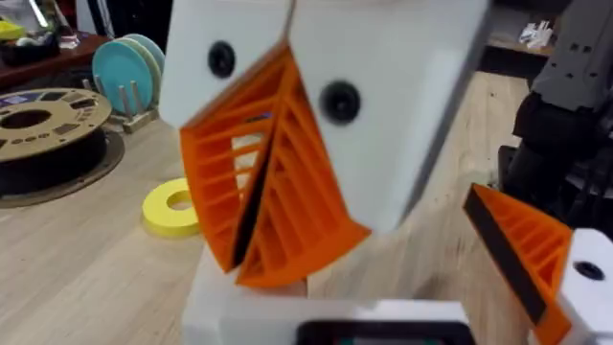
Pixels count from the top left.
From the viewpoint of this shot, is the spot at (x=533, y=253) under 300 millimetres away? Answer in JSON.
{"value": true}
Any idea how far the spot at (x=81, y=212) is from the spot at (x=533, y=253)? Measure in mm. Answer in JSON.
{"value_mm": 438}
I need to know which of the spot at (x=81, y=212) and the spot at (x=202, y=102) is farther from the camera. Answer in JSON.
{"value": "spot at (x=81, y=212)"}
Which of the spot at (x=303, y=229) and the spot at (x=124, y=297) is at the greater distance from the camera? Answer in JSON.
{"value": "spot at (x=124, y=297)"}
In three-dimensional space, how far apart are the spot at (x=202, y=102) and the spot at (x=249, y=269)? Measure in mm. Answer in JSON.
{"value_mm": 68}
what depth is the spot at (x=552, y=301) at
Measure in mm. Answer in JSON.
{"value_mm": 130}
